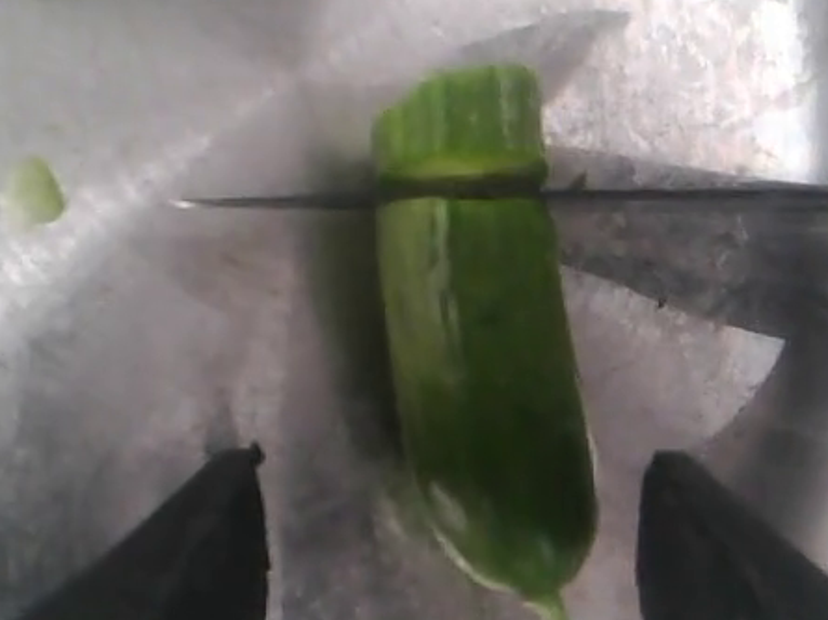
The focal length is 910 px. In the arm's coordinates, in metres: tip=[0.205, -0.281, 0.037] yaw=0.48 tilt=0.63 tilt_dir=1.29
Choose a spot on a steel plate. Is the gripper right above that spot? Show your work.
Steel plate: pixel (147, 296)
Going straight down, the gripper lands at: (452, 517)
Error right in the image ≈ -0.038 m
Error up in the image ≈ 0.028 m
Image right, in the arm's axes = (cos(yaw), sin(yaw)) = (cos(0.48), sin(0.48)) = (0.887, 0.462)
Image up, in the arm's axes = (-sin(yaw), cos(yaw)) = (-0.462, 0.887)
Move = error right × image right + error up × image up = -0.038 × (0.887, 0.462) + 0.028 × (-0.462, 0.887) = (-0.047, 0.007) m
Target = tip + move = (0.205, -0.281) + (-0.047, 0.007) = (0.158, -0.274) m
Length of the move = √((-0.047)² + 0.007²) = 0.048 m
Lined up (within 0.02 m)? 0.048 ≥ 0.02, so no
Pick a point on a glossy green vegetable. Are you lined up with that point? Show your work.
Glossy green vegetable: pixel (480, 371)
Going straight down, the gripper lands at: (452, 517)
Error right in the image ≈ -0.004 m
Error up in the image ≈ 0.019 m
Image right, in the arm's axes = (cos(yaw), sin(yaw)) = (cos(0.48), sin(0.48)) = (0.887, 0.462)
Image up, in the arm's axes = (-sin(yaw), cos(yaw)) = (-0.462, 0.887)
Move = error right × image right + error up × image up = -0.004 × (0.887, 0.462) + 0.019 × (-0.462, 0.887) = (-0.012, 0.015) m
Target = tip + move = (0.205, -0.281) + (-0.012, 0.015) = (0.193, -0.266) m
Length of the move = √((-0.012)² + 0.015²) = 0.019 m
Lined up (within 0.02 m)? 0.019 < 0.02, so yes
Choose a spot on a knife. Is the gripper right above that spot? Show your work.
Knife: pixel (648, 202)
Going straight down, the gripper lands at: (452, 517)
Error right in the image ≈ 0.038 m
Error up in the image ≈ 0.045 m
Image right, in the arm's axes = (cos(yaw), sin(yaw)) = (cos(0.48), sin(0.48)) = (0.887, 0.462)
Image up, in the arm's axes = (-sin(yaw), cos(yaw)) = (-0.462, 0.887)
Move = error right × image right + error up × image up = 0.038 × (0.887, 0.462) + 0.045 × (-0.462, 0.887) = (0.013, 0.057) m
Target = tip + move = (0.205, -0.281) + (0.013, 0.057) = (0.218, -0.224) m
Length of the move = √(0.013² + 0.057²) = 0.058 m
Lined up (within 0.02 m)? 0.058 ≥ 0.02, so no
